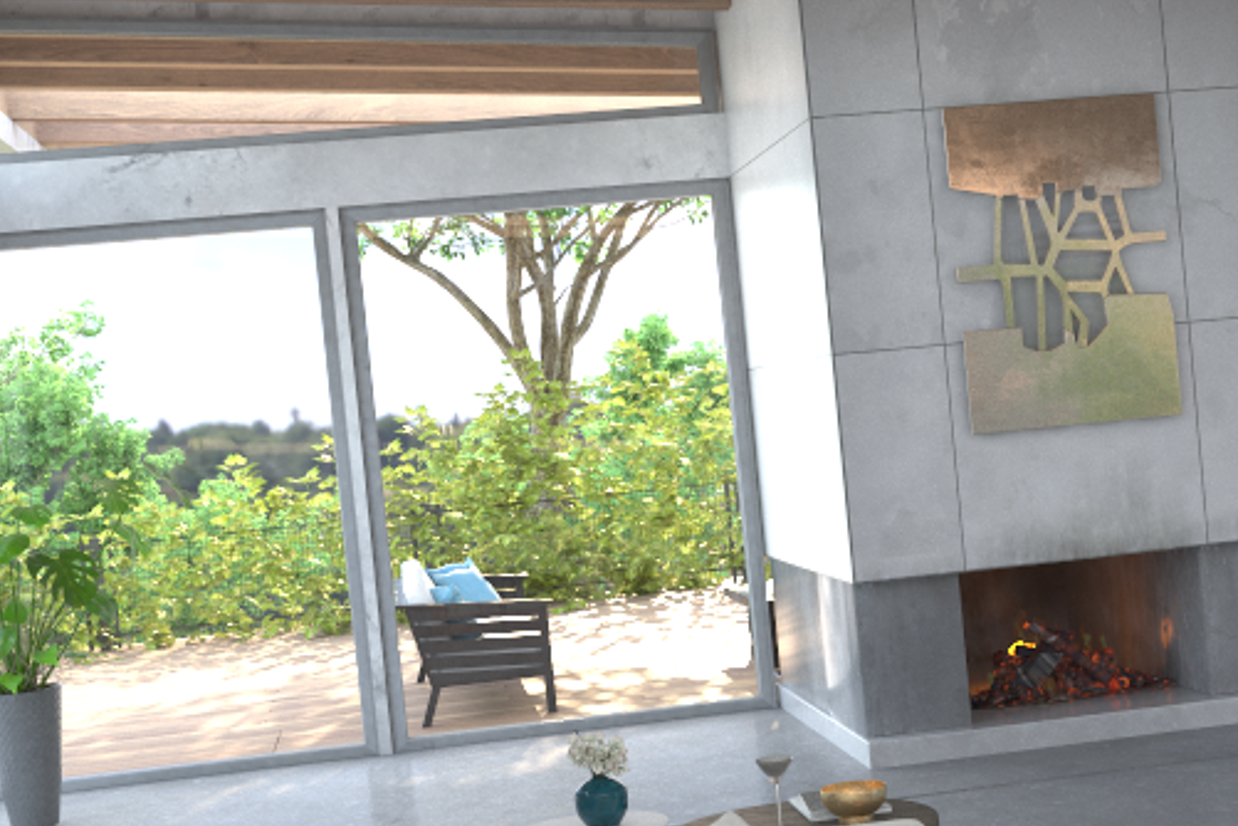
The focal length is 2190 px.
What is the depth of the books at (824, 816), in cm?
594.2
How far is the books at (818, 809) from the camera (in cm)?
594.1
